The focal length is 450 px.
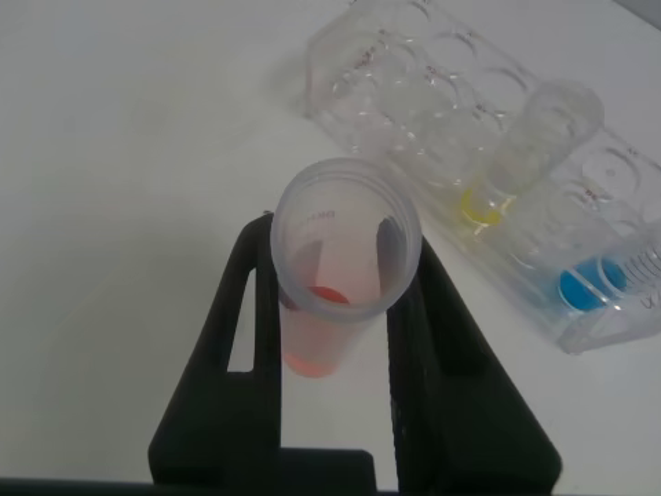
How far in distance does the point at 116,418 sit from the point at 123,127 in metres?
0.20

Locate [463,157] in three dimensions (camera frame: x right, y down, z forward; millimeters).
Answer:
(88, -60, 307)

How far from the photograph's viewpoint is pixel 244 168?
1.029 feet

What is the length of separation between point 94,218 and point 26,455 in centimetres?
15.2

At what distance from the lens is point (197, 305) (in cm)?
28.0

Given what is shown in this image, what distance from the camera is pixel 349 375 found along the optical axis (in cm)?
27.1

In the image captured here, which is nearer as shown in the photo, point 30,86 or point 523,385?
point 523,385

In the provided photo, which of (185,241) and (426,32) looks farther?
(426,32)

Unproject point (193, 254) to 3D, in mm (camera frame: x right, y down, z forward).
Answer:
(-92, 4, 291)

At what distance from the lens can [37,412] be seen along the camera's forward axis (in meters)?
0.25

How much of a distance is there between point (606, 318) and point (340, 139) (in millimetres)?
208

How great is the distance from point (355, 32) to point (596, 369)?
0.951 ft

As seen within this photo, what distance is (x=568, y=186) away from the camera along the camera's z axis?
292 millimetres

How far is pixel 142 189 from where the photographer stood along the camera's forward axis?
1.000ft

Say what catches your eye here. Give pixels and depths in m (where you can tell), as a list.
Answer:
- red tube [329,276]
- rack [408,95]: 0.322 m

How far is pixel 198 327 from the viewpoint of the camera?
0.28 m

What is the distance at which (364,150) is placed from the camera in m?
0.32

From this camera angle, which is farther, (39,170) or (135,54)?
(135,54)
